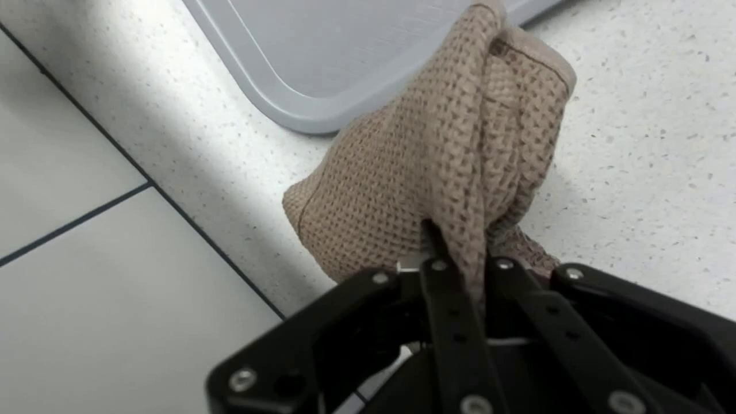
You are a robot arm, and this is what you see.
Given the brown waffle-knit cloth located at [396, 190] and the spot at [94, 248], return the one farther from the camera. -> The spot at [94, 248]
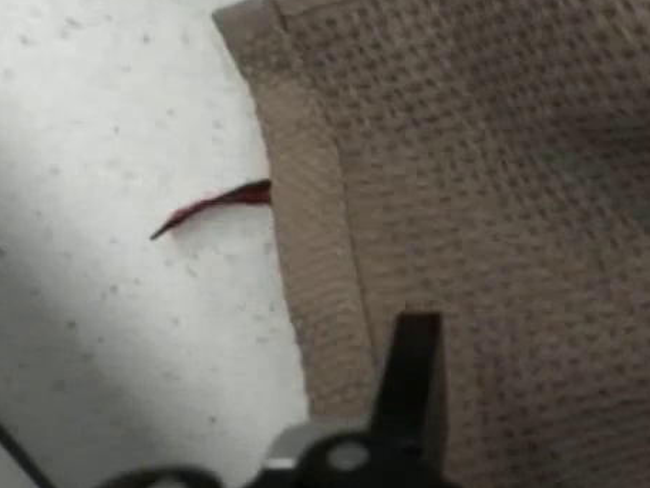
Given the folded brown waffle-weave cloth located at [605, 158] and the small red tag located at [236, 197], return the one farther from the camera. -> The small red tag
